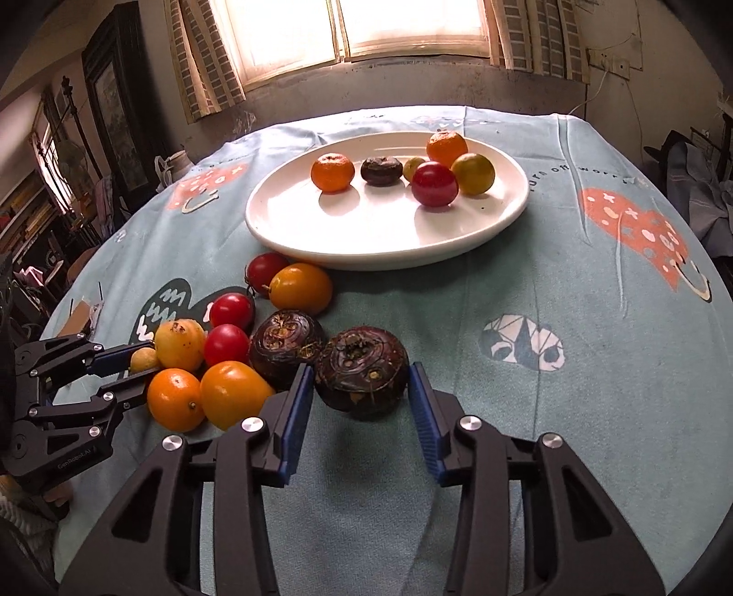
How far away does the point at (472, 204) sit from the point where this was shot?
Answer:
0.219 metres
how far between the point at (511, 130) and the point at (501, 401)
Answer:
0.390 metres
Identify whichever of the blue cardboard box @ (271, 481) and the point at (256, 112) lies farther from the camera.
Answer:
blue cardboard box not visible
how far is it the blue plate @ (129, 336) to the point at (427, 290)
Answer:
not in the image
Which is farther away in this picture, the white plate @ (274, 239) or the point at (493, 325)?
Answer:
the white plate @ (274, 239)
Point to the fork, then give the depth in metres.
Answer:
fork not visible
